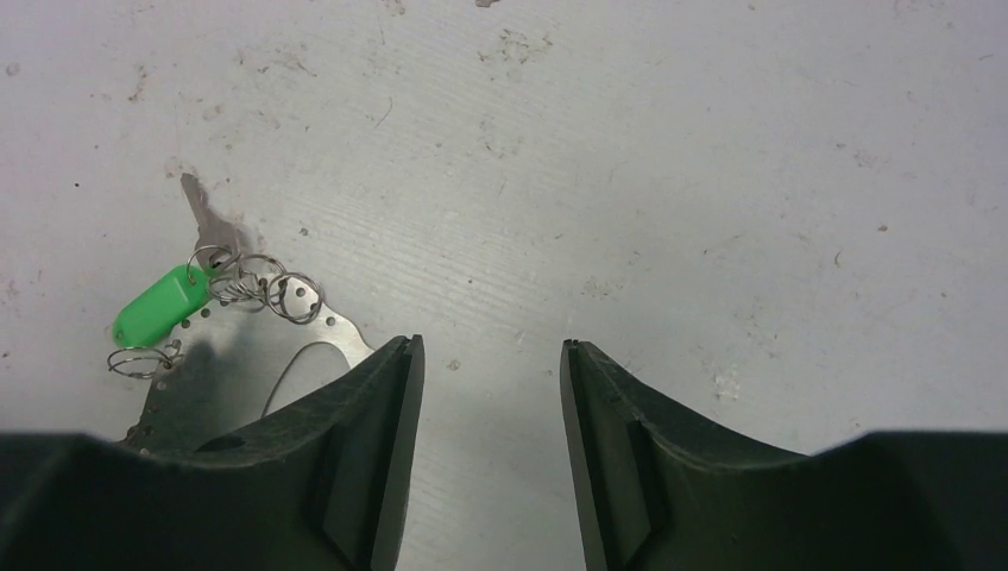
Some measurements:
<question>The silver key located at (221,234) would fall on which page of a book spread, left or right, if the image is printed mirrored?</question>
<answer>right</answer>
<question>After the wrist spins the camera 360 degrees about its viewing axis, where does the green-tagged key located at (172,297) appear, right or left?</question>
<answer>left</answer>
